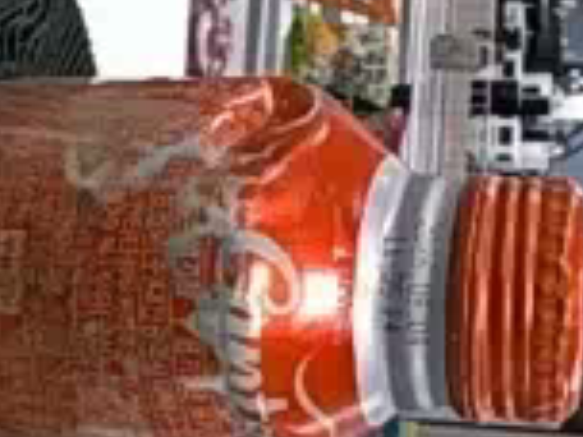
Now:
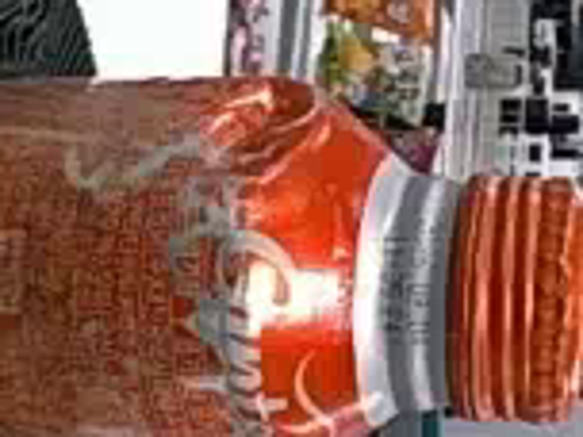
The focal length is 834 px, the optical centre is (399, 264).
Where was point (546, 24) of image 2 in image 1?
[515, 6]
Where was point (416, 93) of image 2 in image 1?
[382, 75]
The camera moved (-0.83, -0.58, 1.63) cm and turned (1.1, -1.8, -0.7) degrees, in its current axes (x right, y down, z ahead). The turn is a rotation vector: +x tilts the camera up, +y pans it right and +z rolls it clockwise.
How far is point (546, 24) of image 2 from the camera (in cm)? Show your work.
In image 1: (515, 6)
Lens distortion: small
Without the rotation = (515, 6) rotated by (-1.1, 1.8, 0.7) degrees = (544, 24)
Parallax in x = 544 - 546 = -2 px, too small to triangulate
Depth by eye ~ 866.8 cm
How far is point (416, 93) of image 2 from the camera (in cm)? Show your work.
In image 1: (382, 75)
Lens distortion: small
Without the rotation = (382, 75) rotated by (-1.1, 1.8, 0.7) degrees = (410, 92)
Parallax in x = 410 - 416 = -6 px, too small to triangulate
Depth by eye ~ 160.9 cm
